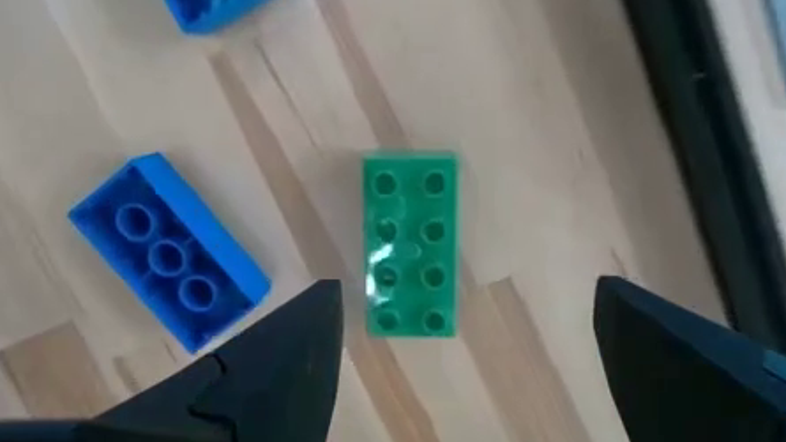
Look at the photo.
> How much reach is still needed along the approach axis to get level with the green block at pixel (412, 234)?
8.2 cm
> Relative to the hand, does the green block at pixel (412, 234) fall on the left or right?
left
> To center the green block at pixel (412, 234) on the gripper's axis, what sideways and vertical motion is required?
left by 1.3 cm / down by 2.2 cm
